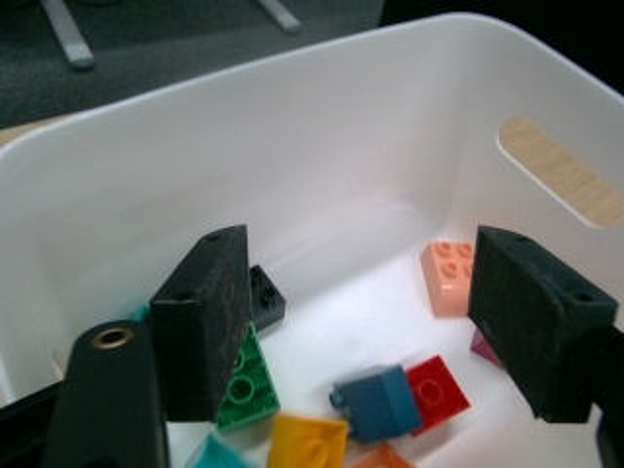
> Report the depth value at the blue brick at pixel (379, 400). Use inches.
8.1in
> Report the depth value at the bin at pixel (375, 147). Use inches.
10.5in
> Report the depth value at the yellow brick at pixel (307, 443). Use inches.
7.7in
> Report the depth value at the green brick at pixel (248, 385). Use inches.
8.4in
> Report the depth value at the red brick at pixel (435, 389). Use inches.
8.7in
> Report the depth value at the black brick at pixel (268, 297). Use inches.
9.7in
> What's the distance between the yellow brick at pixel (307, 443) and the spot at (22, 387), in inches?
5.2in
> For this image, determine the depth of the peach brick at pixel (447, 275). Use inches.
10.8in
